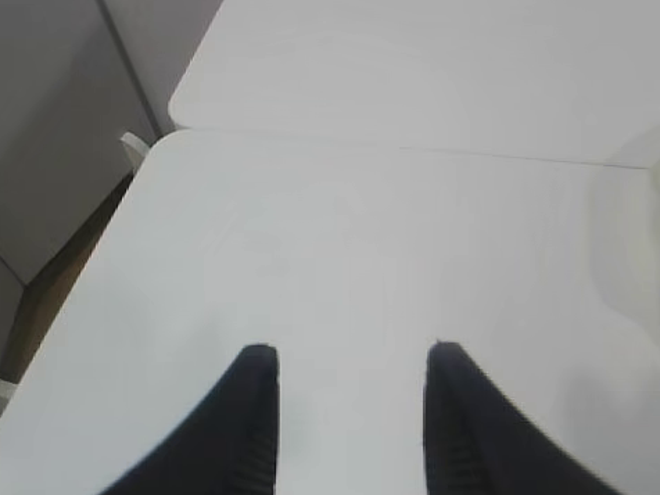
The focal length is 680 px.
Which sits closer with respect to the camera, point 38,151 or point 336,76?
point 336,76

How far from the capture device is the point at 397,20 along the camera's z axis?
545mm

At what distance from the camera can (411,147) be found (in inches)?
17.99

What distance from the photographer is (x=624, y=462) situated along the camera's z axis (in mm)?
319

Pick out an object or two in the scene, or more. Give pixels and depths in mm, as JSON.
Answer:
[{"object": "desk", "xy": [351, 237], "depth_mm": 415}]

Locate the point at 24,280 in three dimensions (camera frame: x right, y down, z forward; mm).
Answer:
(-514, 55, 1166)

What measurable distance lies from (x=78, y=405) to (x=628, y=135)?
0.370 metres

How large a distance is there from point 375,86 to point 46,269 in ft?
2.924

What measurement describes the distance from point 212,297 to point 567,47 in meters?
0.321

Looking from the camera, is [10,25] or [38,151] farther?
[38,151]

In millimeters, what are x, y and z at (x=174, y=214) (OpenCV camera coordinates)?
(-101, -22, 441)

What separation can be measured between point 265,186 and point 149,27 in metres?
0.839

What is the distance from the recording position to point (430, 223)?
414mm

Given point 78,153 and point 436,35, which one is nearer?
point 436,35

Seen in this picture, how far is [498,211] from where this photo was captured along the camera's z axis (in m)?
0.415

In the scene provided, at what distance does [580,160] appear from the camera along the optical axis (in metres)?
0.434

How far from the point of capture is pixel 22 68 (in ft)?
3.403

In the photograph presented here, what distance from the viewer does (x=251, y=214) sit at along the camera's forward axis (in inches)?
17.10
